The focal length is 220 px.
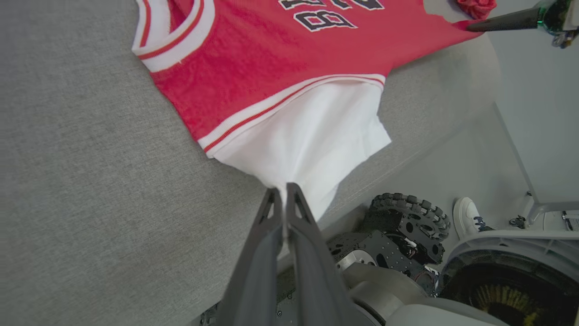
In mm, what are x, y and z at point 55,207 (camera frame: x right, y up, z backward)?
(-150, -22, -136)

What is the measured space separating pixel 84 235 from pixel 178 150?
83mm

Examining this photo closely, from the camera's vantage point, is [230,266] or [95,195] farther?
[230,266]

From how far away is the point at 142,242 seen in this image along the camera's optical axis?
0.514ft

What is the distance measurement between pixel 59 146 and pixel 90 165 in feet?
0.071

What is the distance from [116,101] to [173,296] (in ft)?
0.496

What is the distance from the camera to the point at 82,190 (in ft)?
0.471

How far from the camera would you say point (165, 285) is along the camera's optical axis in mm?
161

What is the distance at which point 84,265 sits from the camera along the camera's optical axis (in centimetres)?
13.9

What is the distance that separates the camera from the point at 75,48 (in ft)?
0.510

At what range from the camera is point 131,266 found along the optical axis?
0.498 ft

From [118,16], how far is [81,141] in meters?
0.110

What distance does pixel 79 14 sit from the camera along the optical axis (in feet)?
0.528

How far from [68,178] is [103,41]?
10.9 cm

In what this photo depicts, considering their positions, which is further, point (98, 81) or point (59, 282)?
point (98, 81)

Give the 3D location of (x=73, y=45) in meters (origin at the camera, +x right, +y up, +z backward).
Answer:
(-0.160, 0.096, -0.155)

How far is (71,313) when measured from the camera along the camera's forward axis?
133 mm

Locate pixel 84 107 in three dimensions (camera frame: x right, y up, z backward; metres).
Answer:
(-0.145, 0.047, -0.151)

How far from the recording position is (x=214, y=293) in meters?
0.174

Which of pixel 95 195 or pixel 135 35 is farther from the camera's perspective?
pixel 135 35

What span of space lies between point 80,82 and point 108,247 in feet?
0.394
